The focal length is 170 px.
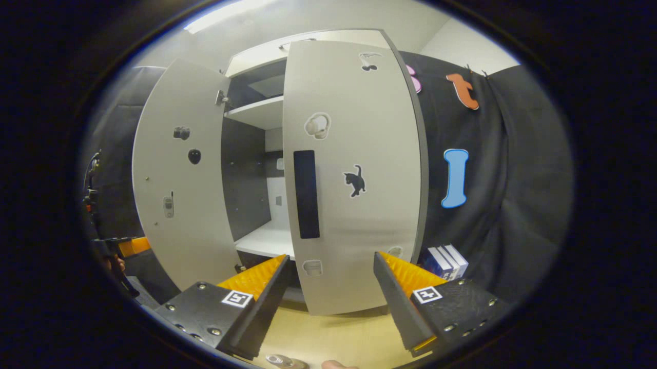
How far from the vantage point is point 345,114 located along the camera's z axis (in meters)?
0.266

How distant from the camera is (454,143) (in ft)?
1.798

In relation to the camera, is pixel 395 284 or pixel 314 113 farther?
pixel 314 113

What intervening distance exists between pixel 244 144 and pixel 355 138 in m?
0.381

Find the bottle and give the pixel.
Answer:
(281, 361)

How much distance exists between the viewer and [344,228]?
29.8 centimetres

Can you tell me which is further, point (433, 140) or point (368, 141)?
point (433, 140)

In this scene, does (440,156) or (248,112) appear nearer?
(248,112)

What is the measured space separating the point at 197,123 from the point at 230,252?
1.320 ft

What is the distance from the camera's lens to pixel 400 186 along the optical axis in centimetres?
28.6

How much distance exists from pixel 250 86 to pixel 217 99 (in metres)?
0.182

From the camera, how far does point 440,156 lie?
0.582 m

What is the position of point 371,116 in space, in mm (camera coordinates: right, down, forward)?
(79, -149, 268)

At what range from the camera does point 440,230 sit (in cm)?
63.5

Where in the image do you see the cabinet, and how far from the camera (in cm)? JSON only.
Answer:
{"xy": [256, 128], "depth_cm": 51.9}

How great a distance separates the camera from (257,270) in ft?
0.354

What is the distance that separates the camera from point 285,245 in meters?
0.441

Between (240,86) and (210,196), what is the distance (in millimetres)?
405

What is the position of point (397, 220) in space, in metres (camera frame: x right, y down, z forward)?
(0.135, 0.073, 0.296)
